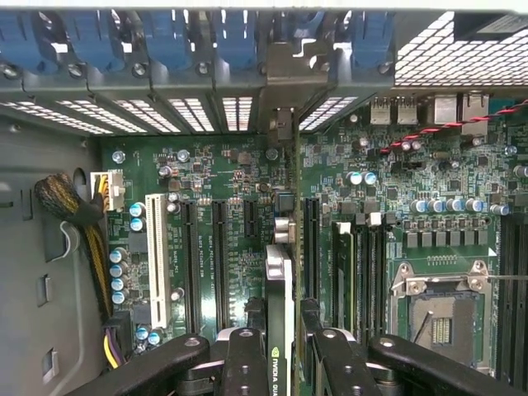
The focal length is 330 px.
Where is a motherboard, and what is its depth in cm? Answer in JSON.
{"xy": [400, 224], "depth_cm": 22.9}
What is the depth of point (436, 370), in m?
0.087
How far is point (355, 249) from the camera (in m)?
0.224
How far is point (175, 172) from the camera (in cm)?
21.6
